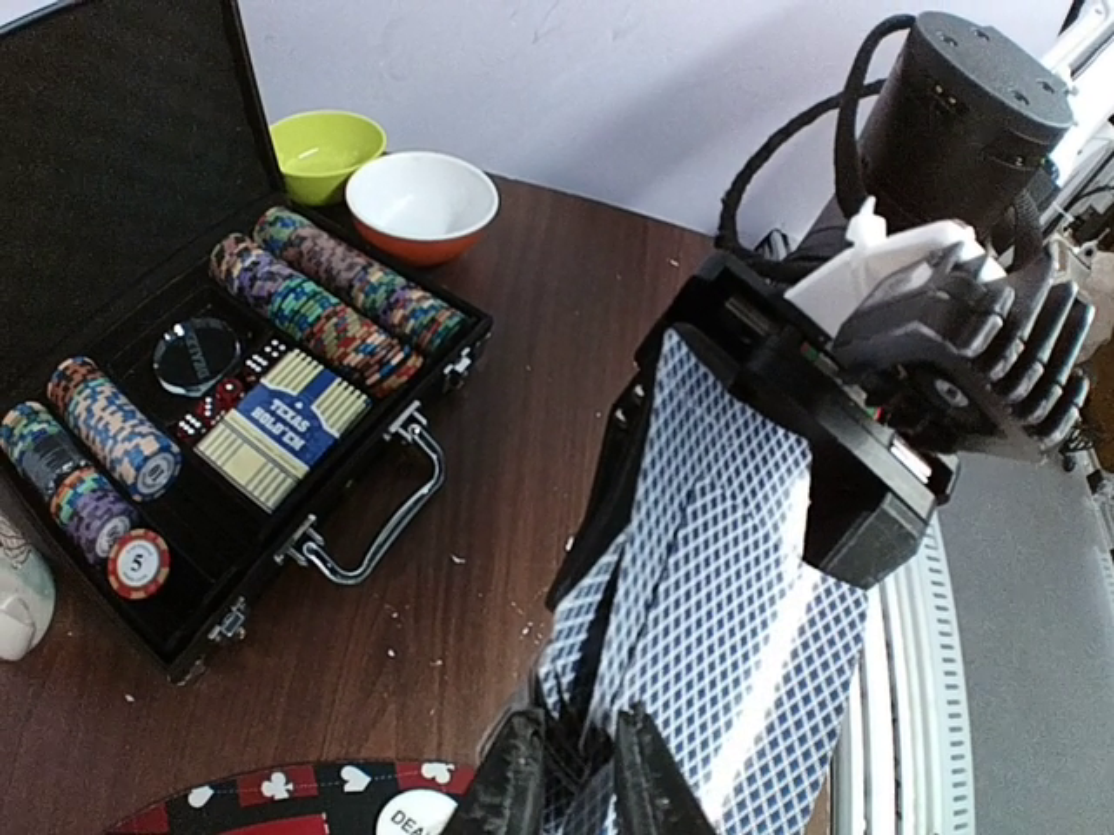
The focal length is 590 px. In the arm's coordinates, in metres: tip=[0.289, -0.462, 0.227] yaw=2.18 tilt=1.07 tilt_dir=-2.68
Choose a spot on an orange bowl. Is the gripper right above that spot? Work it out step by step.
Orange bowl: at (423, 207)
Spot straight below the gripper: (478, 771)
Gap right in the picture: about -0.089 m
Gap up in the picture: about 0.397 m
Picture right, in the arm's axes = (cos(yaw), sin(yaw)) = (cos(2.18), sin(2.18)) = (-0.572, 0.820)
Picture up, in the arm's axes = (-sin(yaw), cos(yaw)) = (-0.820, -0.572)
Move = gap right * picture right + gap up * picture up = -0.089 * (-0.572, 0.820) + 0.397 * (-0.820, -0.572) = (-0.275, -0.300) m
New position = tip + move = (0.289, -0.462) + (-0.275, -0.300) = (0.014, -0.762) m
Distance to move = sqrt((-0.275)^2 + (-0.300)^2) = 0.407 m
Lined up (within 0.02 m)? 0.407 >= 0.02, so no
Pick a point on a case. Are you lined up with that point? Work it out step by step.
Case: at (136, 157)
Spot straight below the gripper: (478, 771)
Gap right in the picture: about -0.278 m
Gap up in the picture: about 0.297 m
Picture right, in the arm's axes = (cos(yaw), sin(yaw)) = (cos(2.18), sin(2.18)) = (-0.572, 0.820)
Picture up, in the arm's axes = (-sin(yaw), cos(yaw)) = (-0.820, -0.572)
Move = gap right * picture right + gap up * picture up = -0.278 * (-0.572, 0.820) + 0.297 * (-0.820, -0.572) = (-0.085, -0.398) m
New position = tip + move = (0.289, -0.462) + (-0.085, -0.398) = (0.204, -0.860) m
Distance to move = sqrt((-0.085)^2 + (-0.398)^2) = 0.407 m
Lined up (within 0.02 m)? 0.407 >= 0.02, so no
